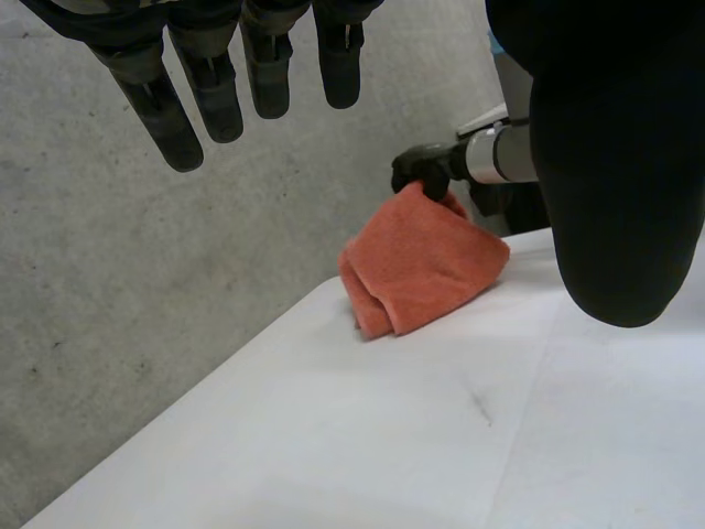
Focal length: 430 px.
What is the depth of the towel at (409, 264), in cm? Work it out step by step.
Physical size: about 15.6 cm
Edges: (368, 223), (453, 309)
Size in pixels = sqrt((453 - 368)^2 + (309 - 223)^2) = 121 px
Distance = focal length * physical size / size in pixels = 430 * 15.6 / 121 = 55.4 cm
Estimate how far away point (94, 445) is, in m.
0.58
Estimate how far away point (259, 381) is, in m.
0.60
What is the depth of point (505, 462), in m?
0.30
